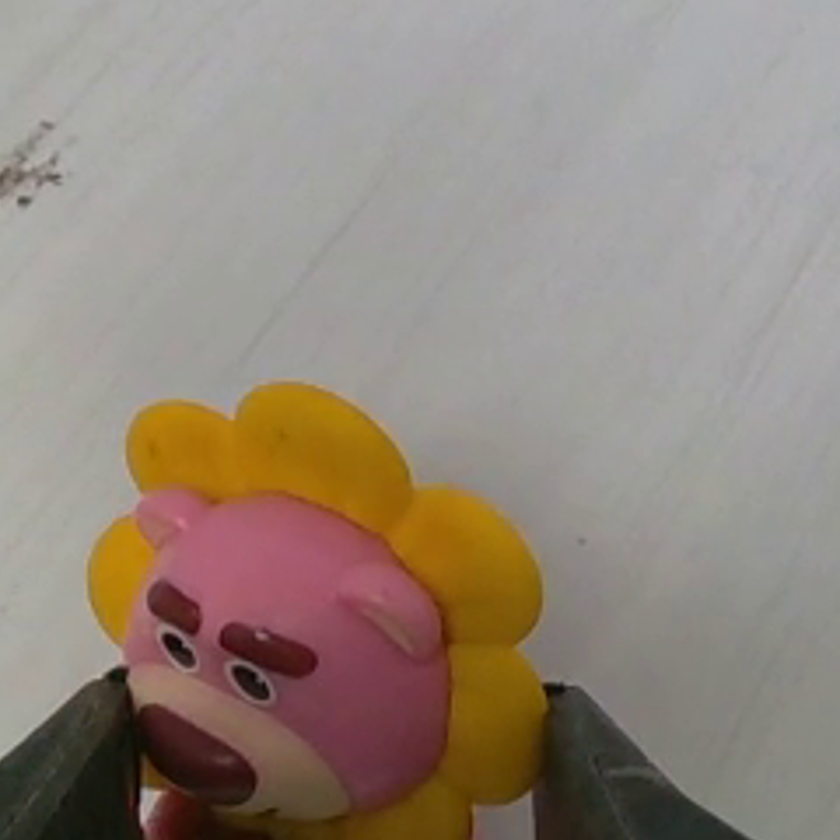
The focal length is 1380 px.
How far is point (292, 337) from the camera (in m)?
0.206
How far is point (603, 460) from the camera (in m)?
0.200
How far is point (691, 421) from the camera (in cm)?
20.3
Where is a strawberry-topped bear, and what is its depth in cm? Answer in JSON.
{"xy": [316, 617], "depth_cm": 13.0}
